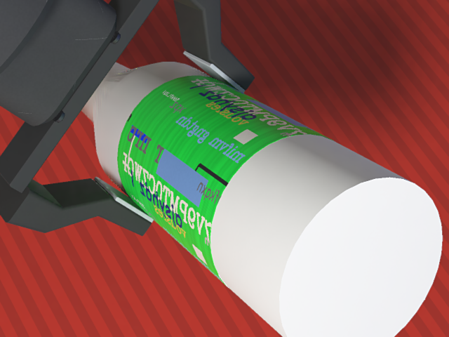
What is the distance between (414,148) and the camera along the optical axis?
0.49 meters

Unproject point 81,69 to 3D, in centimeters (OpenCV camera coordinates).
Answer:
(-5.0, -3.4, 29.6)

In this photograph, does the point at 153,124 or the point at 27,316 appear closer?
the point at 153,124

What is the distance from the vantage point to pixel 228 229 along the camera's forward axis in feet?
0.85

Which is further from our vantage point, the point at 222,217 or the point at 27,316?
the point at 27,316

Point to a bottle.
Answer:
(269, 202)

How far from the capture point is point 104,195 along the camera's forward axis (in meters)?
0.32

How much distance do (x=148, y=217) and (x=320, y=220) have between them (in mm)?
112

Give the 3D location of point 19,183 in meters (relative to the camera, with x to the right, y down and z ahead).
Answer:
(-0.072, 0.005, 0.301)

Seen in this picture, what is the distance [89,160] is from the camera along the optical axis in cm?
49.1

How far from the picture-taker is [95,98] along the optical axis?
0.38 metres

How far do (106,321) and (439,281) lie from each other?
18.0 centimetres

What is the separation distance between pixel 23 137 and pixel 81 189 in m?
0.03

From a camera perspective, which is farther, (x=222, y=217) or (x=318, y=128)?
(x=318, y=128)

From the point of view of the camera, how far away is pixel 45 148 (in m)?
0.30

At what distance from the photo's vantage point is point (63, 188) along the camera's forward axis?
0.33m

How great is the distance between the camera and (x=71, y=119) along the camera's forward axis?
11.92 inches

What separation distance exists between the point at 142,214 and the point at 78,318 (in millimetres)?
145
